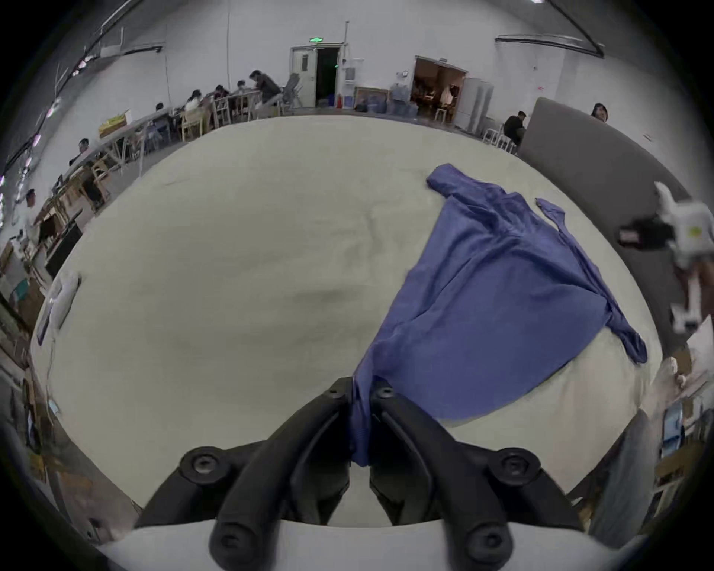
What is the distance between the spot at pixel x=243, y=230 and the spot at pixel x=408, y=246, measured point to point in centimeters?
24.9
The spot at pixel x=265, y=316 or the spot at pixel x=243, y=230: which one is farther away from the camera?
spot at pixel x=243, y=230
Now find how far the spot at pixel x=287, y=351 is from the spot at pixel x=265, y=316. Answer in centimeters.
4.6
